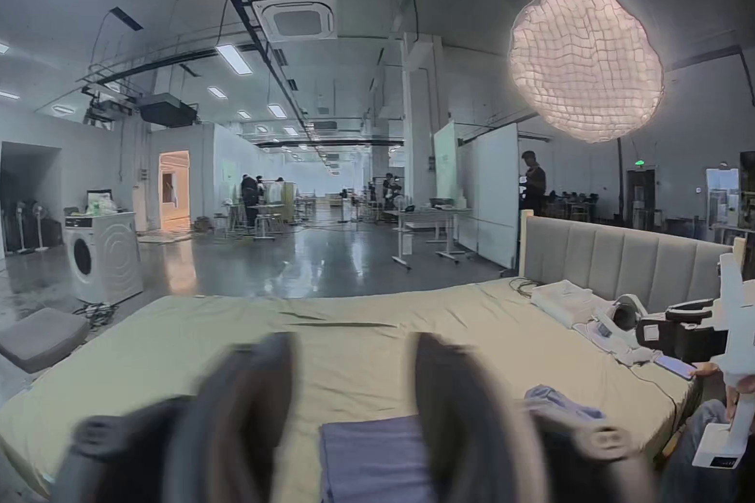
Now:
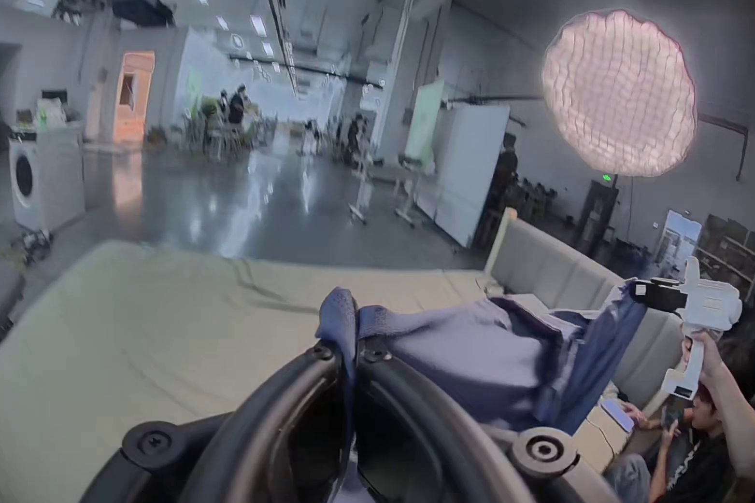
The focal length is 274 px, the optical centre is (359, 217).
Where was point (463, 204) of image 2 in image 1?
[499, 228]
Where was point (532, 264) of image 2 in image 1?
[557, 252]
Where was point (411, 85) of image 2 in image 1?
[428, 132]
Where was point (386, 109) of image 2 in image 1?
[411, 162]
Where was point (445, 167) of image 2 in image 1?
[476, 200]
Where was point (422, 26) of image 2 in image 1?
[423, 75]
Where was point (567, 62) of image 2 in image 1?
[528, 57]
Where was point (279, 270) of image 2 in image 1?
[321, 302]
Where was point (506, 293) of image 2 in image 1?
[538, 286]
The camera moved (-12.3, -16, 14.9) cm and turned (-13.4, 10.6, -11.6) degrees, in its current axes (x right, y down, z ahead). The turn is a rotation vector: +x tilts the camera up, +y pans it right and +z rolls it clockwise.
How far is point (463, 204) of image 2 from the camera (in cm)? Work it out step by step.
In image 1: (499, 228)
Lens distortion: too large to triangulate
Estimated depth ≈ 330.5 cm
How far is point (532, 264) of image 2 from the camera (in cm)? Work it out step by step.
In image 1: (557, 252)
Lens distortion: too large to triangulate
Estimated depth ≈ 113.1 cm
